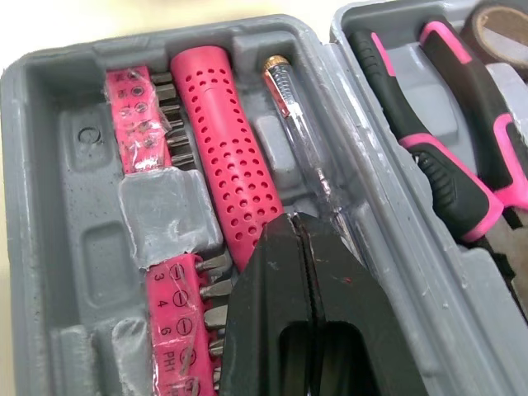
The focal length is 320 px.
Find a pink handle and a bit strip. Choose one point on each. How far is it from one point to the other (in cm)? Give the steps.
Pink handle: at (223, 140), depth ≈ 11.2 cm
Bit strip: at (132, 115), depth ≈ 11.6 cm
Offset in the image plane ≈ 3.5 cm
Depth offset = 11.6 - 11.2 = 0.4 cm
Distance = sqrt(offset in the image plane^2 + depth offset^2) = sqrt(3.5^2 + 0.4^2) = 3.5 cm
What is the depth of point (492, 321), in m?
0.10
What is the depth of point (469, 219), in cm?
11.2
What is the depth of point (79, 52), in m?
0.12
